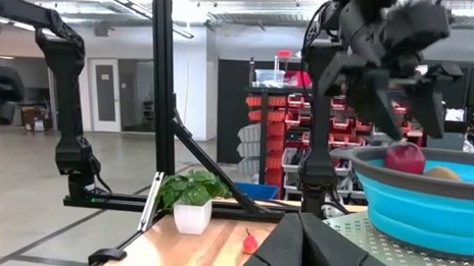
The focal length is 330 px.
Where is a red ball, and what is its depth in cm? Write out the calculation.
Pixel: (405, 158)
Endpoints: (386, 154), (425, 160)
Apparent span = sqrt((425 - 386)**2 + (160 - 154)**2) = 39 px
True span ~ 4.5 cm
Distance from the camera = focal length * true span / apparent span = 330 * 4.5 / 39 = 38.1 cm
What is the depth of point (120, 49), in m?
5.272
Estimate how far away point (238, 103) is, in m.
4.463
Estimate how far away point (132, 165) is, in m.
4.255
